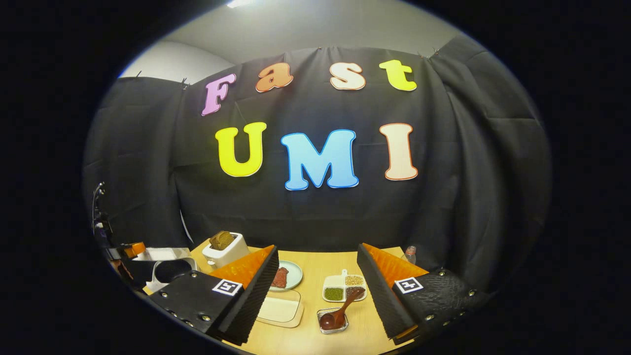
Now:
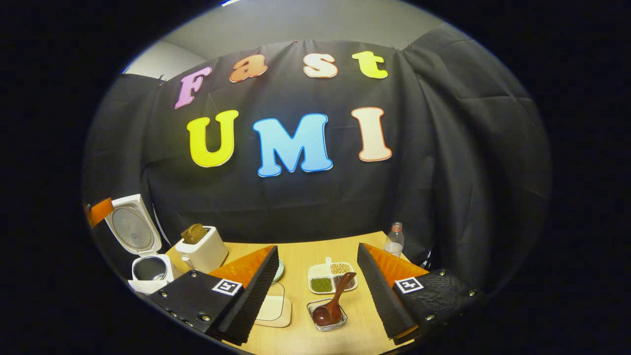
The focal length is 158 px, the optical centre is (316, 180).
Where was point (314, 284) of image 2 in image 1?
[327, 292]
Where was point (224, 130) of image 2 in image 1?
[253, 142]
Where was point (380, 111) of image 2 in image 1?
[409, 128]
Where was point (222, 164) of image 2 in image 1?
[251, 175]
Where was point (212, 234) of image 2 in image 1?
[239, 241]
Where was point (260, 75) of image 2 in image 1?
[286, 86]
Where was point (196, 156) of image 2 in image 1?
[226, 165]
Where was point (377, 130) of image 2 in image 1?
[404, 148]
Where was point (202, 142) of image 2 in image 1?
[231, 152]
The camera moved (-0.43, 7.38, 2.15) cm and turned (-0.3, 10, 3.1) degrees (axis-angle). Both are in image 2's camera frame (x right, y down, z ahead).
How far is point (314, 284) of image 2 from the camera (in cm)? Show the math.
Same point in image 1: (327, 292)
Lens distortion: too large to triangulate
Depth ≈ 39.0 cm
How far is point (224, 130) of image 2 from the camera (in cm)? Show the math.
Same point in image 1: (253, 142)
Lens distortion: too large to triangulate
Depth ≈ 62.5 cm
